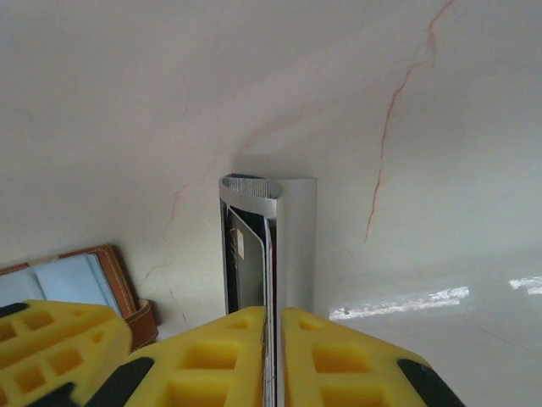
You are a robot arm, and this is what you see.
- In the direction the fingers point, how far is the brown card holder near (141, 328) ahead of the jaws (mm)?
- 72 mm
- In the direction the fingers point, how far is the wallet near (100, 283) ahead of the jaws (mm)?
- 98 mm
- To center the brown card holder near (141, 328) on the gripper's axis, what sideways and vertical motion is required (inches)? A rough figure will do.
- left 3 in, down 3 in
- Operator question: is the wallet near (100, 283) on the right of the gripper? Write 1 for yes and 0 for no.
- 0
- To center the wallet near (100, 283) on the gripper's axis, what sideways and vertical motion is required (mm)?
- left 112 mm, down 70 mm
